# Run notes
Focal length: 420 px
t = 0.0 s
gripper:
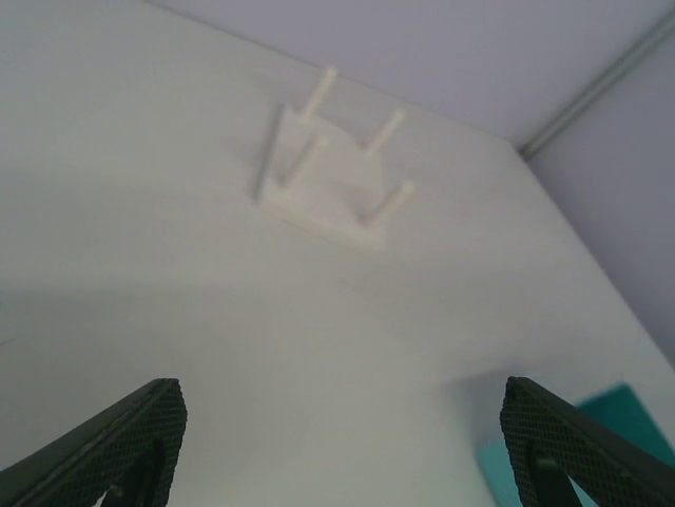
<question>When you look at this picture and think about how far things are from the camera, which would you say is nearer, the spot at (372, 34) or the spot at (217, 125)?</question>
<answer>spot at (217, 125)</answer>
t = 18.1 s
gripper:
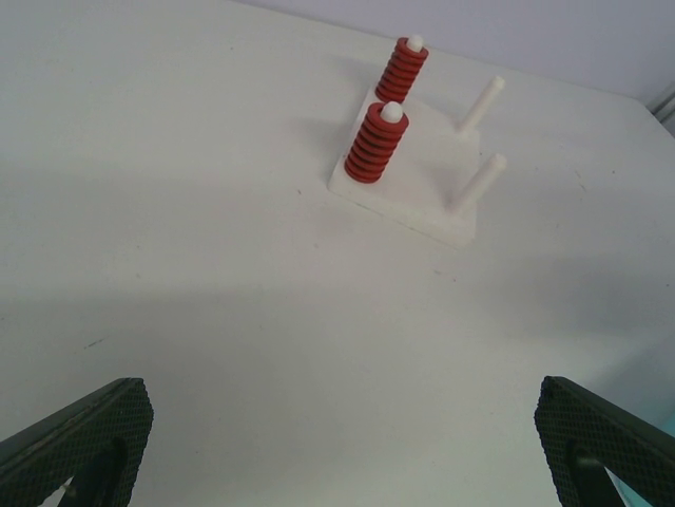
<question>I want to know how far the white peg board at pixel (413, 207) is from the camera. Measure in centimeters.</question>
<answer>31.3</answer>
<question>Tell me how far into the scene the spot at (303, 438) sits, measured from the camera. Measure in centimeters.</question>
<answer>20.6</answer>
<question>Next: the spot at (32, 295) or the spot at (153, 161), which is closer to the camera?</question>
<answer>spot at (32, 295)</answer>
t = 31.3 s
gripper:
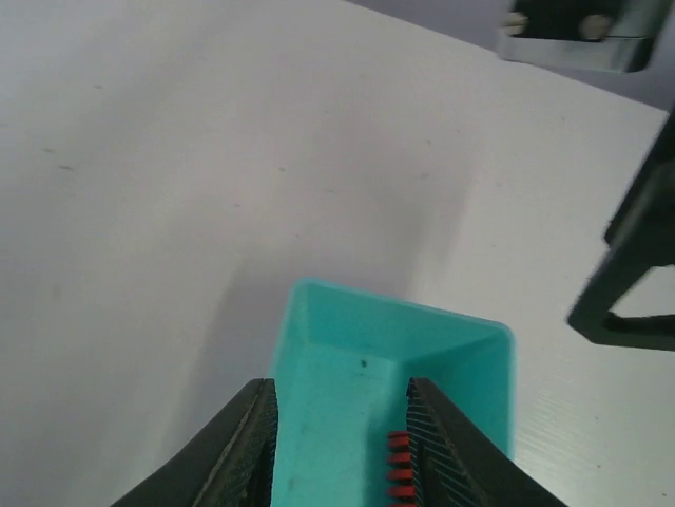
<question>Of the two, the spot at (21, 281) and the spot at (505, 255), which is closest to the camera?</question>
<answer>spot at (21, 281)</answer>
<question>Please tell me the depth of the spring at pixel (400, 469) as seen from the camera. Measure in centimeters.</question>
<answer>22.2</answer>
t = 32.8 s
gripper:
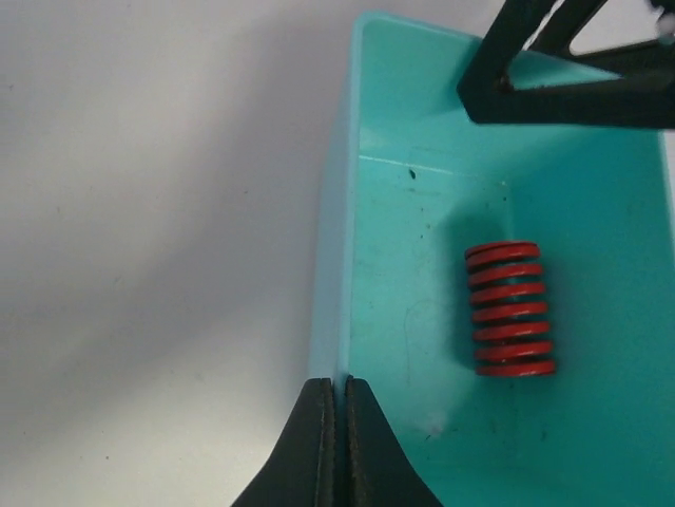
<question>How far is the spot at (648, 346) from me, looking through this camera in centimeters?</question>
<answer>12.7</answer>
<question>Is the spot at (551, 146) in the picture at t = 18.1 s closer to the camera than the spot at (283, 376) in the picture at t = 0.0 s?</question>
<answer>Nope</answer>
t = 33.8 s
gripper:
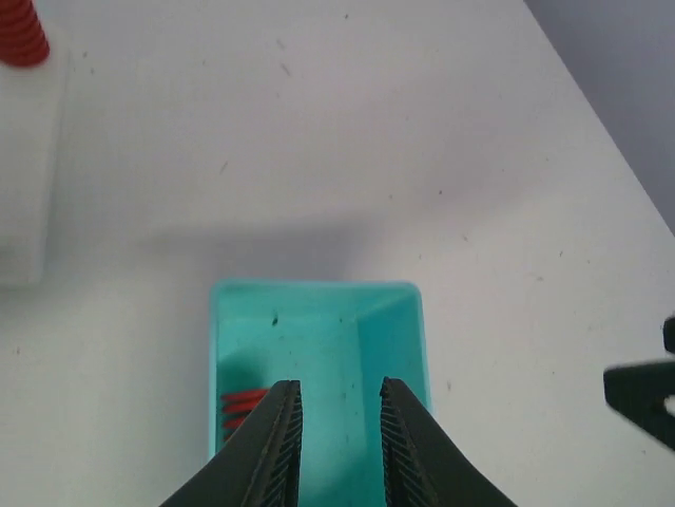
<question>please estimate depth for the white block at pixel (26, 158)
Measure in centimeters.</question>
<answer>22.4</answer>
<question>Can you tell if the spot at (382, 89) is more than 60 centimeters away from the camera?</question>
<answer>Nope</answer>
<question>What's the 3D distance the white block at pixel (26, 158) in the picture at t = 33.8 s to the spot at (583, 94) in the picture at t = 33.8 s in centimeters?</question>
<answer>53.8</answer>
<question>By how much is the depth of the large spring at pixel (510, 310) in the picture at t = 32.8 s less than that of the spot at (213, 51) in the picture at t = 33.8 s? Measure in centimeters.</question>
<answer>14.3</answer>
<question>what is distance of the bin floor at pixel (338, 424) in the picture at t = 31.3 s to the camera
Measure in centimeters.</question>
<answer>23.1</answer>
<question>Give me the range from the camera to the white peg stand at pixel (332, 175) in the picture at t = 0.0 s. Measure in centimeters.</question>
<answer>39.0</answer>
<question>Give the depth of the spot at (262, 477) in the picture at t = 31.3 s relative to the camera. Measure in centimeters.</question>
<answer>8.9</answer>
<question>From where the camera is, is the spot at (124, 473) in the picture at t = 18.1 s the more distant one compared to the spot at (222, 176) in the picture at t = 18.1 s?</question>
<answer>Nope</answer>
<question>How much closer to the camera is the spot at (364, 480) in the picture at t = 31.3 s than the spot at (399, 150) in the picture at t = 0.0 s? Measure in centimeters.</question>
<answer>30.7</answer>
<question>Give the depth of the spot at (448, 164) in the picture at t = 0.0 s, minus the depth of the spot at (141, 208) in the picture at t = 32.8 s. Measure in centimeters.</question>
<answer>42.6</answer>
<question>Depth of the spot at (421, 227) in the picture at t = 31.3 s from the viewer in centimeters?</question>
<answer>30.4</answer>
